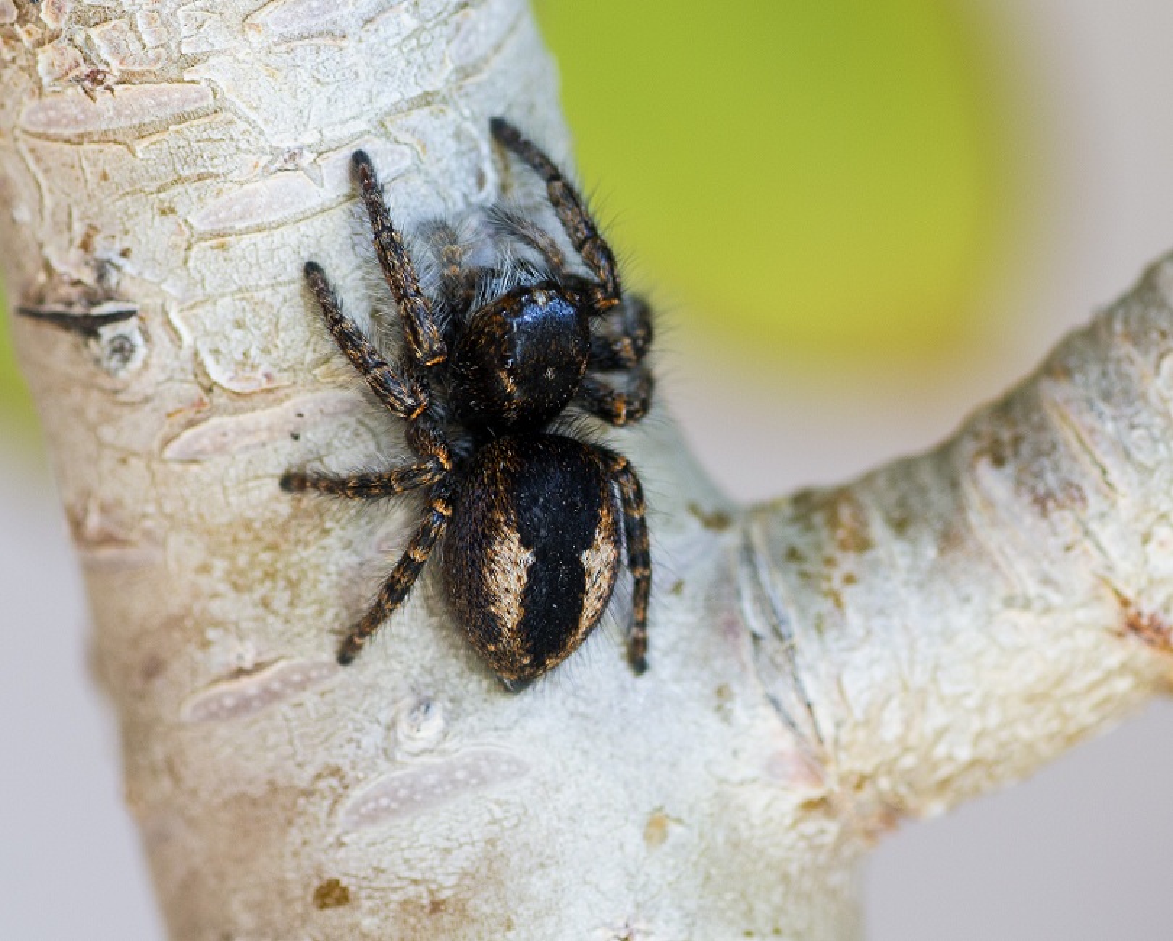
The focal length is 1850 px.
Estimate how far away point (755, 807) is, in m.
0.043
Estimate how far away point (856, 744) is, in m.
0.044
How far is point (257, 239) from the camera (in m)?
0.040
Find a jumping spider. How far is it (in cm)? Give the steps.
Location: (507, 422)
Edge pixels: (494, 122), (533, 678)
Size in the image = √((533 − 494)² + (678 − 122)²) = 557 px
Actual size ≈ 1.4 cm
Distance = focal length × actual size ÷ size in the image = 1850 × 1.4 ÷ 557 = 4.6 cm
